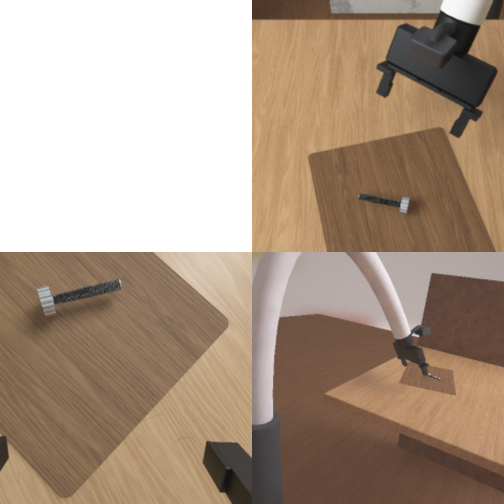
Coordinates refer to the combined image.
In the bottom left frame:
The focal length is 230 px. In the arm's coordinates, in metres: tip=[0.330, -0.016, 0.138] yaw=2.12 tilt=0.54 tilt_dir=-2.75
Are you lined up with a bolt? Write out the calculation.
Bolt: pixel (74, 295)
Where the gripper would land: (98, 441)
Gap right in the picture ~ -0.023 m
Gap up in the picture ~ 0.119 m
Picture right, in the arm's axes = (cos(yaw), sin(yaw)) = (cos(2.12), sin(2.12)) = (-0.522, 0.853)
Picture up, in the arm's axes = (-sin(yaw), cos(yaw)) = (-0.853, -0.522)
Move = gap right * picture right + gap up * picture up = -0.023 * (-0.522, 0.853) + 0.119 * (-0.853, -0.522) = (-0.090, -0.082) m
Target = tip + move = (0.330, -0.016) + (-0.090, -0.082) = (0.240, -0.098) m
Length of the move = sqrt((-0.090)**2 + (-0.082)**2) = 0.122 m
Lined up (within 0.02 m)? 0.122 >= 0.02, so no
